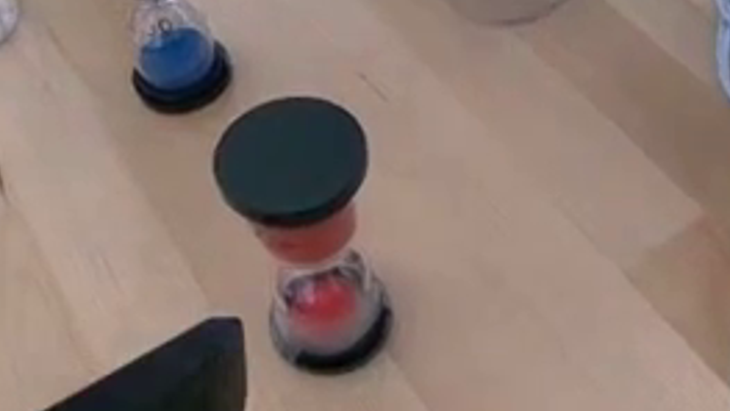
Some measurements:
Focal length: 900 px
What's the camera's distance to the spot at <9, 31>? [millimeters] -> Approx. 468 millimeters
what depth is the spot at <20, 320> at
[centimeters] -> Approx. 36.8 centimeters
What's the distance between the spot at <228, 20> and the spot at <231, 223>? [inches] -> Approx. 4.9 inches
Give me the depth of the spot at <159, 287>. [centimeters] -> Approx. 36.9 centimeters
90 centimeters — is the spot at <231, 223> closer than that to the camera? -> Yes
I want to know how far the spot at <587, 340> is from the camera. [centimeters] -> Approx. 33.4 centimeters
